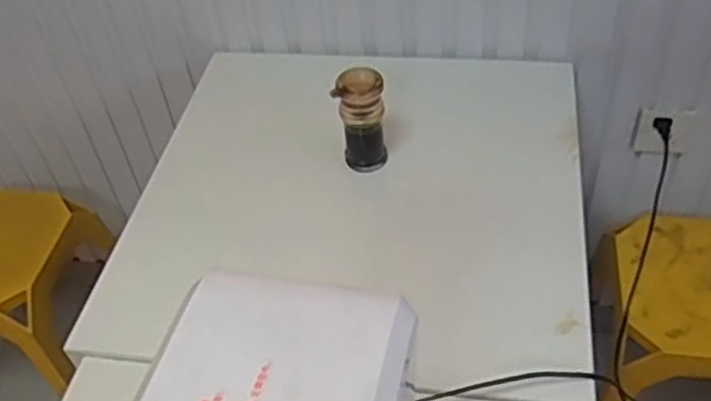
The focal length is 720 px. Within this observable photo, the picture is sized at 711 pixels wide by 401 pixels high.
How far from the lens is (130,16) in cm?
124.8

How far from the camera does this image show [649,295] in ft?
3.870

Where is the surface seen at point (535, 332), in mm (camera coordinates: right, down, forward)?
(203, 149, 814)

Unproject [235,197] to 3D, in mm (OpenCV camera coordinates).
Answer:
(-172, -4, 1032)

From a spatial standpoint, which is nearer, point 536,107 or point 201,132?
point 201,132

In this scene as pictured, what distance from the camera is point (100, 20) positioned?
4.140 feet

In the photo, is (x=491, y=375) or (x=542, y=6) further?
(x=542, y=6)

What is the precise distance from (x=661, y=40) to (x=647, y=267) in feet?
1.221

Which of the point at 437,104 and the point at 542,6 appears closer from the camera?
the point at 542,6

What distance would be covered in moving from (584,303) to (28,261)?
100.7cm

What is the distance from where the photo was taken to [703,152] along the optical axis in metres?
1.588

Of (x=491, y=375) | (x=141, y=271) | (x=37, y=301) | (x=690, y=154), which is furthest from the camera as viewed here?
(x=690, y=154)

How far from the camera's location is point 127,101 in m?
1.384

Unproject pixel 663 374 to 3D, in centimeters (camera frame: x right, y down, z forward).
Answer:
(50.2, 28.4, 117.5)

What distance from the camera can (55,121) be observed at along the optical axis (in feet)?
4.805

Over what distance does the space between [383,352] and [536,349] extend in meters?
0.436

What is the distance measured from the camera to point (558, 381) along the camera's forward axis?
0.756m

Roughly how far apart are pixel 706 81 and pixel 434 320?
3.017 feet

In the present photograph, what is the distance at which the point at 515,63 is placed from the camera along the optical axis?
3.839 ft

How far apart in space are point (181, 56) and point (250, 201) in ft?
1.313

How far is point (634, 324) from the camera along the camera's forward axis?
1.153 metres

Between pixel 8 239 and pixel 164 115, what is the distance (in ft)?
1.205

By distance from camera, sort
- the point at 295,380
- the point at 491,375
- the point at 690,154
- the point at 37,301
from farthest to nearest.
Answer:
the point at 690,154 > the point at 37,301 > the point at 491,375 > the point at 295,380
